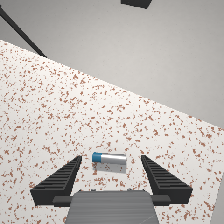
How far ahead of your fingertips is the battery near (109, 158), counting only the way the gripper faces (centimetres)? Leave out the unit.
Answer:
2.8
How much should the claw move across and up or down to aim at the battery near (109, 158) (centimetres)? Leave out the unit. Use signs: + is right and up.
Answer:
-0.4, -2.8
